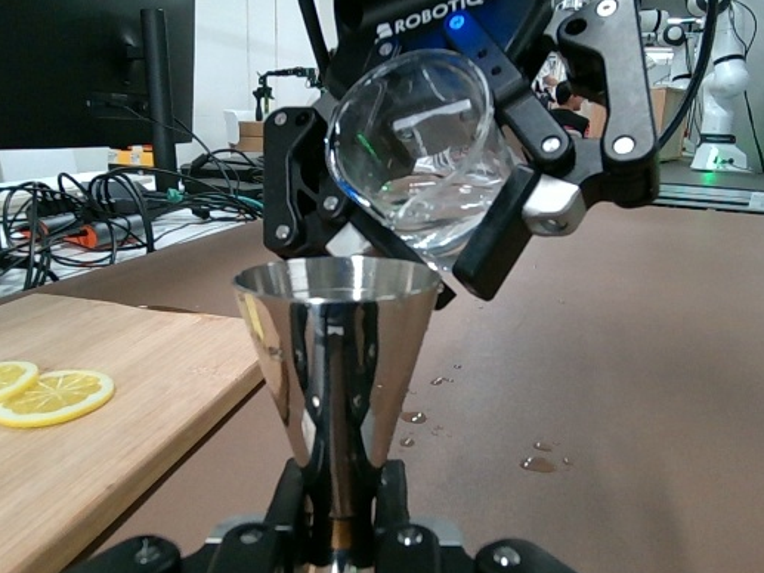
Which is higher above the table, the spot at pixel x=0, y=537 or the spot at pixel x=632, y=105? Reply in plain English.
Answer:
Of the spot at pixel x=0, y=537 and the spot at pixel x=632, y=105, the spot at pixel x=632, y=105 is higher.
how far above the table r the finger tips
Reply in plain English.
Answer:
The tool tip's height over the table is 6.8 centimeters.
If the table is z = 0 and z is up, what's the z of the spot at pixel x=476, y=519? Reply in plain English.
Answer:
Relative to the table, the height of the spot at pixel x=476, y=519 is 0.0 centimeters.
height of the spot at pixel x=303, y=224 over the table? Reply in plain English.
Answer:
Relative to the table, the height of the spot at pixel x=303, y=224 is 13.0 centimeters.
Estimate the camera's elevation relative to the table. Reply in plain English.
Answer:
The camera is 17.3 centimeters above the table.
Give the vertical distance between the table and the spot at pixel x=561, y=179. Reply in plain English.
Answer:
Measured up from the table, the spot at pixel x=561, y=179 is at 15.5 centimeters.
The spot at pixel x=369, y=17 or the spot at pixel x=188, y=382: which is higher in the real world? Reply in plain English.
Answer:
Of the spot at pixel x=369, y=17 and the spot at pixel x=188, y=382, the spot at pixel x=369, y=17 is higher.
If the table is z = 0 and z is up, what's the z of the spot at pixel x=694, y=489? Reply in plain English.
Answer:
The spot at pixel x=694, y=489 is 0.0 centimeters above the table.
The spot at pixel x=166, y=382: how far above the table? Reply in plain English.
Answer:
Measured up from the table, the spot at pixel x=166, y=382 is at 1.8 centimeters.
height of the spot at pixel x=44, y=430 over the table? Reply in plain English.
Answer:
The spot at pixel x=44, y=430 is 1.8 centimeters above the table.
